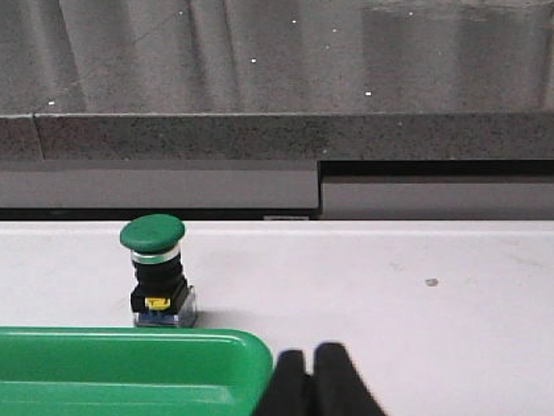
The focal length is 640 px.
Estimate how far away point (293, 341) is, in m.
0.407
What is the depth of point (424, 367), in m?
0.382
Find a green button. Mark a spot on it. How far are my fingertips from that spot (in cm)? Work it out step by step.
Where the fingertips would meet: pixel (318, 395), depth ≈ 11.7 cm
Green button: pixel (156, 233), depth ≈ 38.4 cm
Ahead = object depth - fingertip depth = 38.4 - 11.7 = 26.7 cm
Right of the fingertips ≈ -9.5 cm
Down from the fingertips ≈ -2.4 cm
Distance = √(ahead² + right² + down²) = √(26.7² + (-9.5)² + (-2.4)²) = 28.4 cm
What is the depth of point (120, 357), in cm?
37.8
